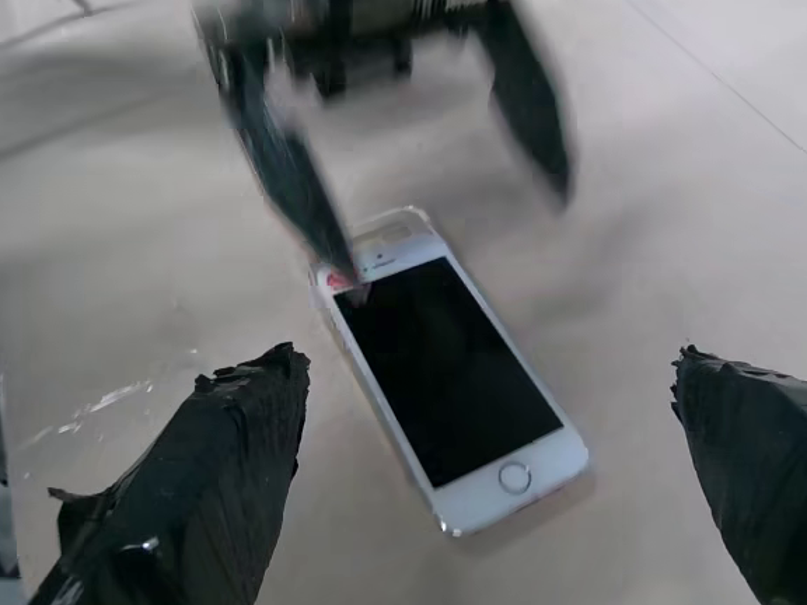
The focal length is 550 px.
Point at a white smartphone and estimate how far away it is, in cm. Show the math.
Position in the image: (488, 443)
Opposite edges: (374, 405), (504, 331)
Span in the image = √((504 − 374)² + (405 − 331)²) = 150 px
True span ≈ 5.8 cm
Distance = focal length × true span / span in the image = 550 × 5.8 / 150 = 21.3 cm
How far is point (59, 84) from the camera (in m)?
0.29
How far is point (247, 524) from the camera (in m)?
0.07
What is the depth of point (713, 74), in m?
0.32
